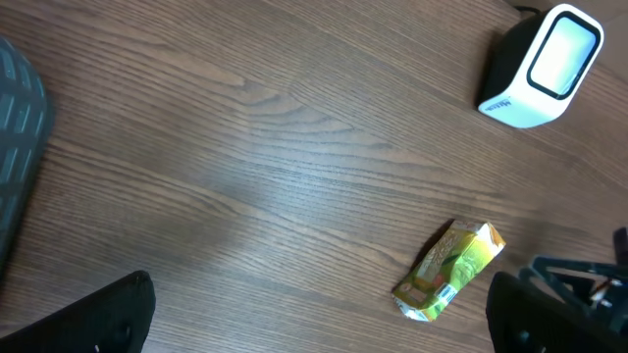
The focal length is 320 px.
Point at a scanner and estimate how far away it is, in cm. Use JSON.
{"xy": [540, 67], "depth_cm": 36.5}
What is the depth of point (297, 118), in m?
0.35
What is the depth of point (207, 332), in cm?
32.2
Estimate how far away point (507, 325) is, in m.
0.08
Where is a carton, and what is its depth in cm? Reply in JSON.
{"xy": [450, 272], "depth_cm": 34.1}
